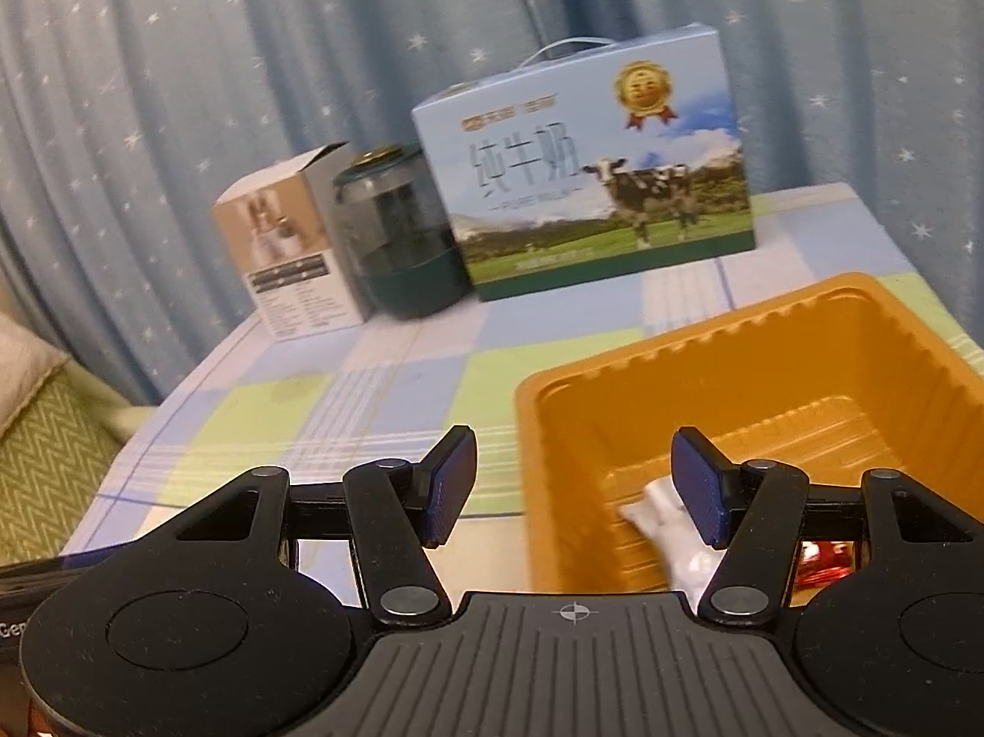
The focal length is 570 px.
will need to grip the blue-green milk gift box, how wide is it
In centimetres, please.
27 cm.
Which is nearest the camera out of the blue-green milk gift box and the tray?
The tray.
